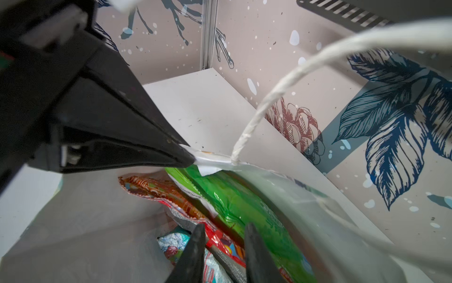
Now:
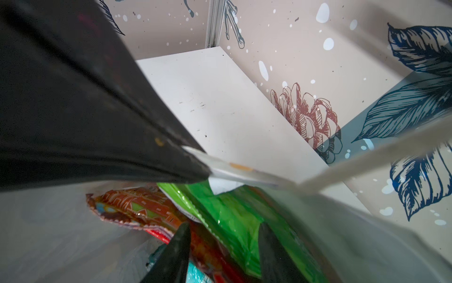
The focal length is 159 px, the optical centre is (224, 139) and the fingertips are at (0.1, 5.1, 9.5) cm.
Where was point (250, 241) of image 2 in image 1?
[228, 204]
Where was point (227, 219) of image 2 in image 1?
[213, 190]
